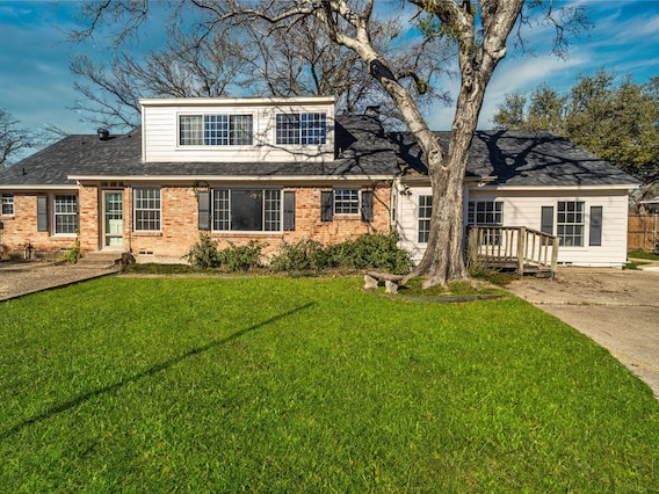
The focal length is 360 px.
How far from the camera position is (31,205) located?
1357 cm

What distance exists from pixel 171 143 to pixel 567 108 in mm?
34587

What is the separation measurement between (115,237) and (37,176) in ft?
14.5

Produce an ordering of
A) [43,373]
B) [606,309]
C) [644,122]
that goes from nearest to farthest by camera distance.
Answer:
[43,373] < [606,309] < [644,122]

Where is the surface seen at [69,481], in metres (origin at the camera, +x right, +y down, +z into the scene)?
(-1.69, 1.52, 2.26)

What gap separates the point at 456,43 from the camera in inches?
351

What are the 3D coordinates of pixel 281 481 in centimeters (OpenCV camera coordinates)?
(-32, 153, 231)

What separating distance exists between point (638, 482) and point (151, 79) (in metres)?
28.1

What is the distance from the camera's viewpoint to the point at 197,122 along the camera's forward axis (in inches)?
518

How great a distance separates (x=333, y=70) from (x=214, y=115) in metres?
11.1

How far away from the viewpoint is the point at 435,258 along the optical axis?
9.14 metres

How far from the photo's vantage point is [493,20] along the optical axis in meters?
8.57

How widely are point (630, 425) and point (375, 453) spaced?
7.40 ft

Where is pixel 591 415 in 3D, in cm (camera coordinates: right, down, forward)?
(230, 148, 321)

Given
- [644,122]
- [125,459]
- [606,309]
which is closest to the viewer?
[125,459]

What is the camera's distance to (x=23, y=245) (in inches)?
534

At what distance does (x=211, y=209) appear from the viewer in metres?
12.4

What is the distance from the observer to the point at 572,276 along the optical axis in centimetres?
1072

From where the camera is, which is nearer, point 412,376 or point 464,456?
point 464,456

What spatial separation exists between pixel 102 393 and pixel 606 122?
36.7 meters

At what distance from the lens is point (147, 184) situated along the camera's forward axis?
487 inches

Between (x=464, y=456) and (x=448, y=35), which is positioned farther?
(x=448, y=35)

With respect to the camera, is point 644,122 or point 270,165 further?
point 644,122
